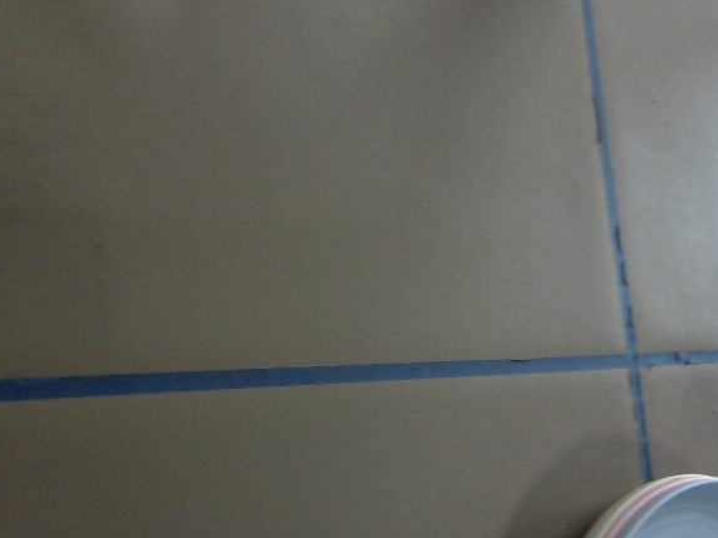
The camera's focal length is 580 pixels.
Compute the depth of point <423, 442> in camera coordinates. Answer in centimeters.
It's 33.7 centimeters away.
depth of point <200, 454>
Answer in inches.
11.3 inches or so.
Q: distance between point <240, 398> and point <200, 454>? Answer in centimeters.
It comes to 3.3 centimeters.
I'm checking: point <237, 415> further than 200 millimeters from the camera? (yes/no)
Yes
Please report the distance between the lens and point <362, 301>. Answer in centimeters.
Roughly 33.5 centimeters.
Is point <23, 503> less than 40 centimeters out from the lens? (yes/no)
Yes
